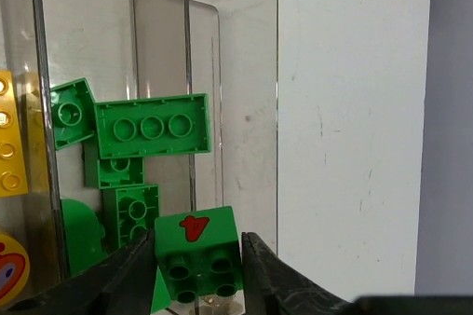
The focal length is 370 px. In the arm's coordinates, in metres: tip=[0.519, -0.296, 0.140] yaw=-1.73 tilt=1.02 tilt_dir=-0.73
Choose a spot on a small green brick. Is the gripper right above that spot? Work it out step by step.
Small green brick: pixel (130, 208)
Spot straight below the gripper: (198, 239)
Offset right in the picture: about 0.024 m, after correcting for the viewing angle (in raw pixels, the point is left of the landing spot)
Offset up in the picture: about 0.002 m
Picture right, in the arm's axes = (cos(yaw), sin(yaw)) = (cos(-1.73), sin(-1.73)) = (-0.159, -0.987)
Picture up, in the arm's axes = (-sin(yaw), cos(yaw)) = (0.987, -0.159)
Move = offset right * picture right + offset up * picture up = 0.024 * (-0.159, -0.987) + 0.002 * (0.987, -0.159) = (-0.002, -0.024) m
Goal = tip + move = (0.519, -0.296) + (-0.002, -0.024) = (0.517, -0.320) m
Length of the move = sqrt((-0.002)^2 + (-0.024)^2) = 0.024 m
Lined up (within 0.02 m)? 0.024 >= 0.02, so no
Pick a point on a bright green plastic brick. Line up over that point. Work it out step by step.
Bright green plastic brick: pixel (169, 125)
Spot straight below the gripper: (198, 239)
Offset right in the picture: about 0.023 m, after correcting for the viewing angle (in raw pixels, the point is left of the landing spot)
Offset up in the picture: about 0.051 m
Picture right, in the arm's axes = (cos(yaw), sin(yaw)) = (cos(-1.73), sin(-1.73)) = (-0.159, -0.987)
Picture up, in the arm's axes = (-sin(yaw), cos(yaw)) = (0.987, -0.159)
Move = offset right * picture right + offset up * picture up = 0.023 * (-0.159, -0.987) + 0.051 * (0.987, -0.159) = (0.047, -0.031) m
Goal = tip + move = (0.519, -0.296) + (0.047, -0.031) = (0.566, -0.327) m
Length of the move = sqrt(0.047^2 + (-0.031)^2) = 0.056 m
Lined up before the move (within 0.02 m)? 0.056 >= 0.02, so no
